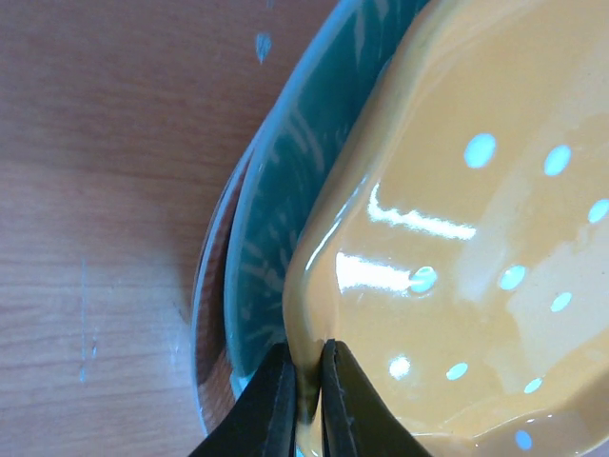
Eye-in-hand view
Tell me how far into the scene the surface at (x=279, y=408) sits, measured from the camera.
I'd estimate 6.2 cm.
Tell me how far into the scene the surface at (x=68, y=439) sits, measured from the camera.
I'd estimate 13.4 cm.
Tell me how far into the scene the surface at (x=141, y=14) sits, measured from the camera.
I'd estimate 10.3 cm.
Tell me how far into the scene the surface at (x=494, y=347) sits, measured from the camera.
I'd estimate 16.5 cm.
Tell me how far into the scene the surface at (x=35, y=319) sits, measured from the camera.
I'd estimate 11.7 cm.
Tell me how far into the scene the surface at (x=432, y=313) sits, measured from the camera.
I'd estimate 14.2 cm.
